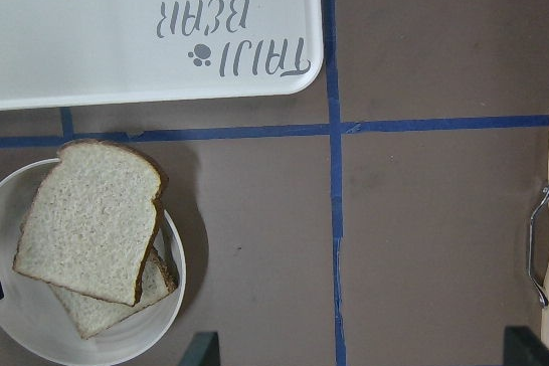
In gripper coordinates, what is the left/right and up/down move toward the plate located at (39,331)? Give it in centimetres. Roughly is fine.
Left 29 cm, down 13 cm
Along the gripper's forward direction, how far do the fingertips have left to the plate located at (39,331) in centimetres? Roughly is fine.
28 cm
